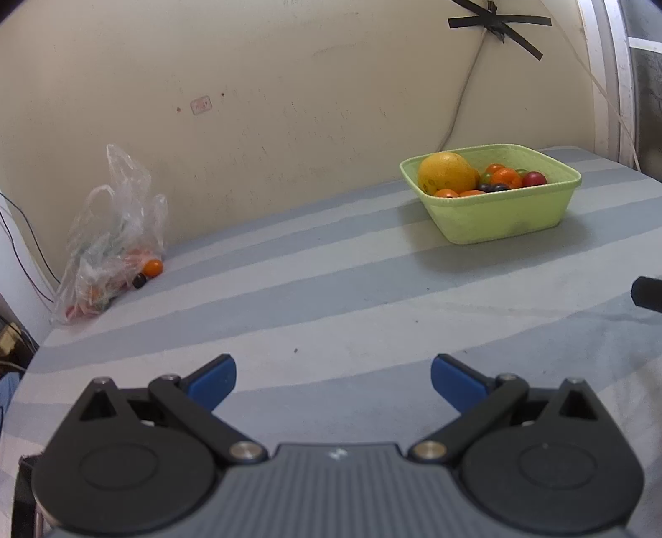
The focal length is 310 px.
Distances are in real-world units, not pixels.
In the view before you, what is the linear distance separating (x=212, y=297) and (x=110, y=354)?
14.8cm

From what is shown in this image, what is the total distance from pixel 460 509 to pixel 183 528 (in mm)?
48

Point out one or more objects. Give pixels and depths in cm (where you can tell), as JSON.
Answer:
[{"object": "light green basket", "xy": [498, 220], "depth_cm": 24.1}, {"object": "red fruit", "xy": [534, 179]}, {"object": "clear plastic bag", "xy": [109, 249]}, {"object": "large yellow-orange fruit", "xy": [446, 172], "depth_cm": 29.0}, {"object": "beige wall", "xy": [268, 103], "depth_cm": 41.6}, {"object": "dark fruit", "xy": [139, 281], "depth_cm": 40.6}]

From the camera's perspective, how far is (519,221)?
9.57 inches

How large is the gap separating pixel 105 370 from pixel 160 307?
10.4cm

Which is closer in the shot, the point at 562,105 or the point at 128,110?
the point at 128,110

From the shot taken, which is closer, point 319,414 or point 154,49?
point 319,414

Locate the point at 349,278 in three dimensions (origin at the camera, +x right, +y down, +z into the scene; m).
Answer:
(0.017, 0.009, 0.277)

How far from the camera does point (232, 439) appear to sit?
6.1cm

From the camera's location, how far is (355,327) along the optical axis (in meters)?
0.225

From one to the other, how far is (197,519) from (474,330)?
7.67 inches

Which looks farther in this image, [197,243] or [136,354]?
[197,243]

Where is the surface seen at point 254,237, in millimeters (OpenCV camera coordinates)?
(-108, -45, 428)

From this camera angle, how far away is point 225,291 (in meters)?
0.319

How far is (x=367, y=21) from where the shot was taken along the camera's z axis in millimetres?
352

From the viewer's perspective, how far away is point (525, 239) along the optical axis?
25.0 cm

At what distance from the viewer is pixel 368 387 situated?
0.180m

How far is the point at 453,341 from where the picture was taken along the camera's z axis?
0.188 m
